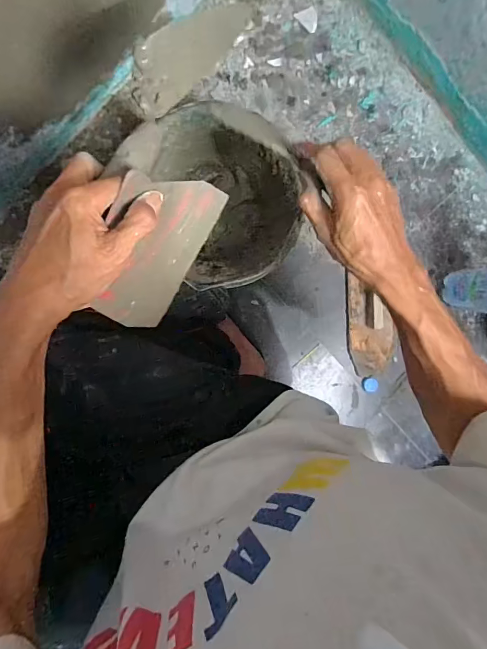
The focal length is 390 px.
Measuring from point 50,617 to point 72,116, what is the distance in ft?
2.36

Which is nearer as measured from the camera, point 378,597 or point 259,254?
point 378,597

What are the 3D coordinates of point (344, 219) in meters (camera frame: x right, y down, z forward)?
(0.096, -0.099, 0.373)

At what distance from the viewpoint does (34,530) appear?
327 millimetres

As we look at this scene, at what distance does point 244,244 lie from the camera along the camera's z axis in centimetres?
79.8

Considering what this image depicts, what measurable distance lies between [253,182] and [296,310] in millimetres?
269

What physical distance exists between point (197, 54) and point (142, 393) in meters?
0.36

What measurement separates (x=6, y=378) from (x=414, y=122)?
2.807 feet

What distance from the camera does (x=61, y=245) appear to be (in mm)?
305

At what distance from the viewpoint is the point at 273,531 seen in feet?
0.95

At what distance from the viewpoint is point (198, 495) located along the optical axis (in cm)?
40.3

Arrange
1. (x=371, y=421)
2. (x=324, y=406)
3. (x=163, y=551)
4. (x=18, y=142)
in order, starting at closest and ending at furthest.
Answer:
(x=163, y=551) < (x=324, y=406) < (x=18, y=142) < (x=371, y=421)

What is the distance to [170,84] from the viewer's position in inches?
15.37

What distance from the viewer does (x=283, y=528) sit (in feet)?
0.94

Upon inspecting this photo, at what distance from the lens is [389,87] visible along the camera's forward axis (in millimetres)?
785

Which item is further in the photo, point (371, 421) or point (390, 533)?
point (371, 421)

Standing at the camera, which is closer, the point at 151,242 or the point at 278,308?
the point at 151,242

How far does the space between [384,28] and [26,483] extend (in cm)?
94.8

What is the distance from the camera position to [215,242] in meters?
0.77

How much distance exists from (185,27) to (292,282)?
51.1 centimetres

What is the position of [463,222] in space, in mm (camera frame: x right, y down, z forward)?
(469, -216, 831)

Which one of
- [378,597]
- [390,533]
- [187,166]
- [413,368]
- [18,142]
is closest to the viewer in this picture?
[378,597]

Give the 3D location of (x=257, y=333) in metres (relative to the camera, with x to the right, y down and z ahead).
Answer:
(0.030, 0.020, 0.811)
